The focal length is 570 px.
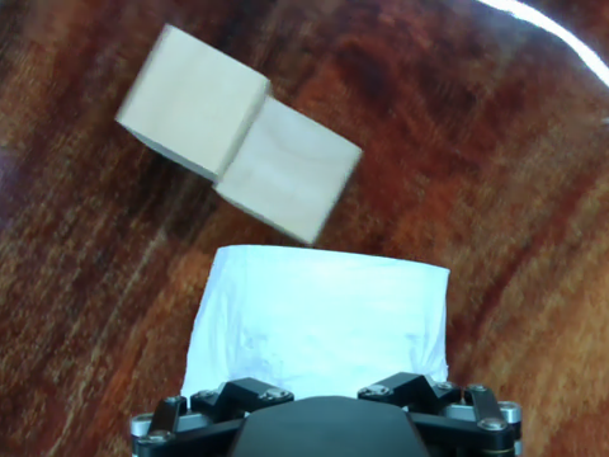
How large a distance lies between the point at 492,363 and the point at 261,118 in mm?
207

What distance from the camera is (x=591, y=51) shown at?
1.228ft

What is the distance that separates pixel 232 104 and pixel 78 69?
0.127 metres

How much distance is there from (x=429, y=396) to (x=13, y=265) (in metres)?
0.298

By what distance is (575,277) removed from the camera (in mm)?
361

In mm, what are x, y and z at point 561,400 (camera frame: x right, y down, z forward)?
(162, 108, 354)

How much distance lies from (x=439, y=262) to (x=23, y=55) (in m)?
0.296

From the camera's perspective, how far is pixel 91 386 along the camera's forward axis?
0.356 m

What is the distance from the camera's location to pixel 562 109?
14.61 inches

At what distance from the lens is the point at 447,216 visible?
1.197 ft

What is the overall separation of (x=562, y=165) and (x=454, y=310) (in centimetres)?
11.8

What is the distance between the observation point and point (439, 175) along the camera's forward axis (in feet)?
1.205

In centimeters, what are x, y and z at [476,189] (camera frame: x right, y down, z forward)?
(11.1, -2.5, 36.6)

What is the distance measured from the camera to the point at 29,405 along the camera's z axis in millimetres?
355

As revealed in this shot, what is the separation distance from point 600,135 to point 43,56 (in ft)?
1.189

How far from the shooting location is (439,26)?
1.234 feet

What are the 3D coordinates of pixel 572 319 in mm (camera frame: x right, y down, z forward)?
(171, 58, 359)

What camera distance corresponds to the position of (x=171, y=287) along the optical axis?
0.361 m
